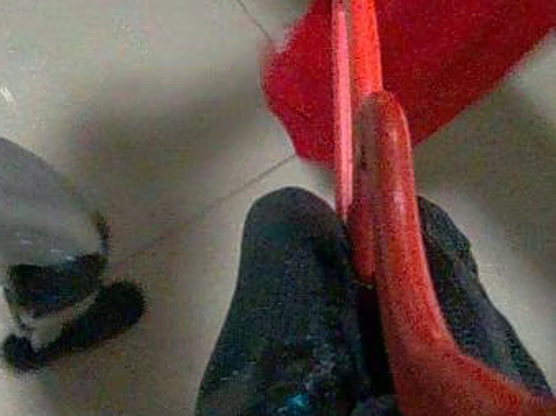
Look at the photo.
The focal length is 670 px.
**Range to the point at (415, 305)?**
0.063 m

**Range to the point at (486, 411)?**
0.063 m

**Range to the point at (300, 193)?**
0.087 m

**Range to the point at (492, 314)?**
0.067 m

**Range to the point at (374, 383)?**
0.066 m

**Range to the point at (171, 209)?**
0.880 m

